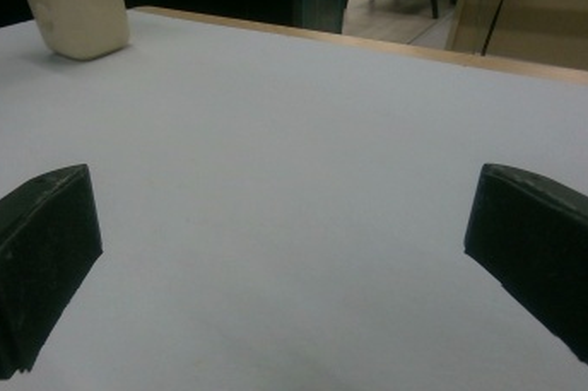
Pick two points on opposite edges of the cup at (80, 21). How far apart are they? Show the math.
Real span: about 9.5 cm
Endpoints: (36, 21), (127, 21)
Span in pixels = 127 - 36 = 91 px
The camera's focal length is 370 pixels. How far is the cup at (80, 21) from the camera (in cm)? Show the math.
Depth = focal length * real span / span in pixels = 370 * 9.5 / 91 = 38.6 cm
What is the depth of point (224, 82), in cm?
35.3
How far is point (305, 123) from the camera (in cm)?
28.2
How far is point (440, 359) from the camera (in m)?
0.137
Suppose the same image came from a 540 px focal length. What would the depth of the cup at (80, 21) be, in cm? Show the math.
Depth = focal length * real span / span in pixels = 540 * 9.5 / 91 = 56.4 cm
